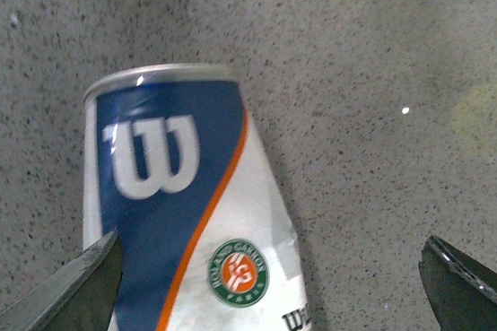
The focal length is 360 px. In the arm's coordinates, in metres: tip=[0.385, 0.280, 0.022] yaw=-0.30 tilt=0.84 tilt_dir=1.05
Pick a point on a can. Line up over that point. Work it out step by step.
Can: at (174, 213)
Where the gripper would land: (225, 252)
Error right in the picture ~ -0.022 m
Error up in the picture ~ 0.014 m
Picture right, in the arm's axes = (cos(yaw), sin(yaw)) = (cos(-0.30), sin(-0.30)) = (0.955, -0.296)
Picture up, in the arm's axes = (-sin(yaw), cos(yaw)) = (0.296, 0.955)
Move = error right * picture right + error up * picture up = -0.022 * (0.955, -0.296) + 0.014 * (0.296, 0.955) = (-0.017, 0.020) m
New position = tip + move = (0.385, 0.280) + (-0.017, 0.020) = (0.368, 0.300) m
Distance to move = sqrt((-0.017)**2 + 0.020**2) = 0.026 m
Lined up already (within 0.02 m)? 0.026 >= 0.02, so no
